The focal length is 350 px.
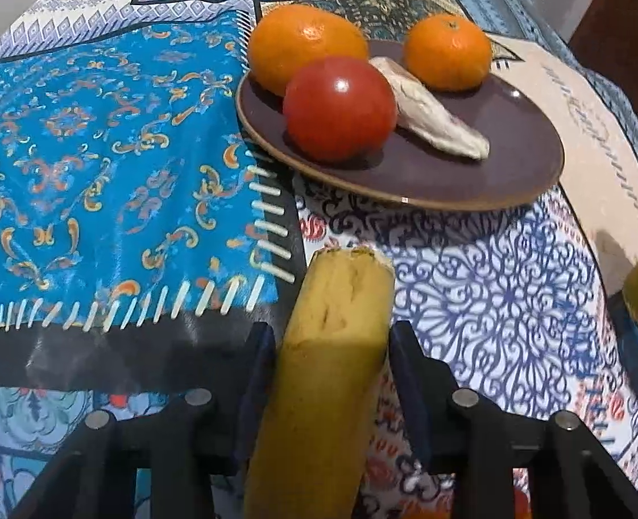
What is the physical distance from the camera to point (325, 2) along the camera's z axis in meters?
0.27

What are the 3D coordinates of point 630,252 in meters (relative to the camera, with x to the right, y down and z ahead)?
(0.218, -0.002, 0.173)

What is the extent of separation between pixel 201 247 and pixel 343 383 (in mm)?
79

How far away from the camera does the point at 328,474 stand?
88mm

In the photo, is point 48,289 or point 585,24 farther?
point 585,24

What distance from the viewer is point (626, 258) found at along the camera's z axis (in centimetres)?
17.0

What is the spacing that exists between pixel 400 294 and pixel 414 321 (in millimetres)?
13

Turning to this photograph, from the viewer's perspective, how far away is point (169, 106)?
0.17 m

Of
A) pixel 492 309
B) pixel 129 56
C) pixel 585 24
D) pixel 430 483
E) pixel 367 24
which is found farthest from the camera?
pixel 585 24

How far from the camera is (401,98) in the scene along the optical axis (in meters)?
0.16

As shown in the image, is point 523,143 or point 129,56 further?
point 129,56

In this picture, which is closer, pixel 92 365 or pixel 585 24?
pixel 92 365

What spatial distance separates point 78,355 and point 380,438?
12.6 centimetres

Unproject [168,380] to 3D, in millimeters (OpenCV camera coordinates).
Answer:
(-58, 46, 119)

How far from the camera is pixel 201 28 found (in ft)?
0.75

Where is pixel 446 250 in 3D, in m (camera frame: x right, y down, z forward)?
(0.060, -0.004, 0.156)

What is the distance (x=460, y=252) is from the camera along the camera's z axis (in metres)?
0.16

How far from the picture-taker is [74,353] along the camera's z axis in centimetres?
11.8

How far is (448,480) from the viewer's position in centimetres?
11.3

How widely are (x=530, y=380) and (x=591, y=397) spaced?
0.143ft

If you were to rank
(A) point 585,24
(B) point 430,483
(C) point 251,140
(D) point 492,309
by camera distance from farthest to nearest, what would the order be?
(A) point 585,24
(C) point 251,140
(D) point 492,309
(B) point 430,483

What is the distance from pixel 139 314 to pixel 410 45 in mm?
225

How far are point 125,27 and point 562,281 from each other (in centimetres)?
37.1
